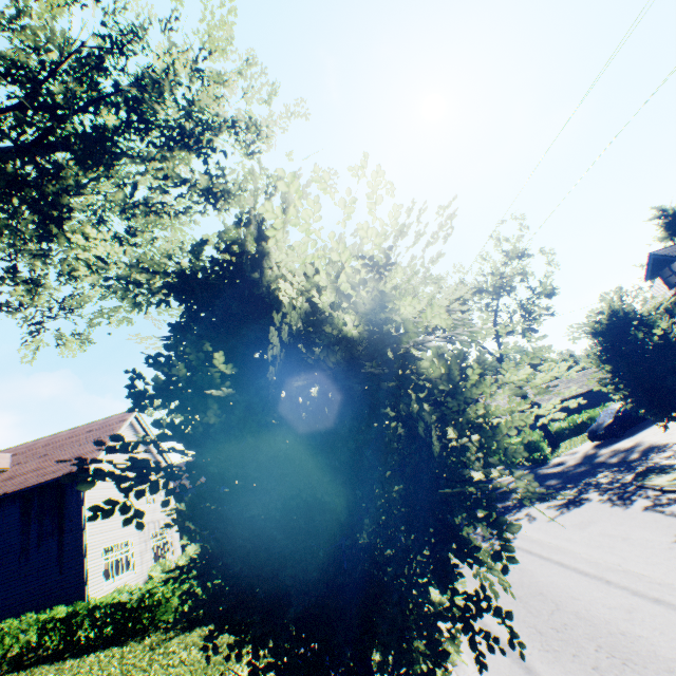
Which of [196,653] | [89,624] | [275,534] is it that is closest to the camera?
[275,534]

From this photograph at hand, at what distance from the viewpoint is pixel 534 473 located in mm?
20781

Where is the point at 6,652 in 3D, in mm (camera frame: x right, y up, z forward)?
(-12499, -11861, 12758)

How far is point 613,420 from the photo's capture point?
2123cm

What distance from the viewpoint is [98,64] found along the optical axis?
7.84m

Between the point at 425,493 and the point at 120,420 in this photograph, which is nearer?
the point at 425,493

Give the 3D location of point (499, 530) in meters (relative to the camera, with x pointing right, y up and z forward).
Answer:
(1.05, -1.25, 2.20)

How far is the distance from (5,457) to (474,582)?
28645 mm

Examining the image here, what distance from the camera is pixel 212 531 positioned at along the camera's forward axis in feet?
9.77

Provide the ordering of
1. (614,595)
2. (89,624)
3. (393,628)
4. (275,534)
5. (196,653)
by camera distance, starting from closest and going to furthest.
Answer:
(393,628), (275,534), (614,595), (196,653), (89,624)

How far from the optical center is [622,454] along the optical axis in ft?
57.5

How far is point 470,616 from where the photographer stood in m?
1.78

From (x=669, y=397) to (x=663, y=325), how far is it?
7.87 ft

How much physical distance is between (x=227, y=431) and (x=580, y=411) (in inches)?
1710

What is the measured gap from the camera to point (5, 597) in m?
16.7

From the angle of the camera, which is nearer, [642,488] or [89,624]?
[642,488]

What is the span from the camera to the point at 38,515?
18.0 meters

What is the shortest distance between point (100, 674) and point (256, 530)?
12.1m

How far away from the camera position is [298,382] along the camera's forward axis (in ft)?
7.80

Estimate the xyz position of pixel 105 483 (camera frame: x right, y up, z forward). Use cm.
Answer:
(-1391, -867, 2019)

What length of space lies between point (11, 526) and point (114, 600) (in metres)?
9.84

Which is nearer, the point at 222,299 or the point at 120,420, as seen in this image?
the point at 222,299

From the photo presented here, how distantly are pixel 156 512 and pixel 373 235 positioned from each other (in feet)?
95.5
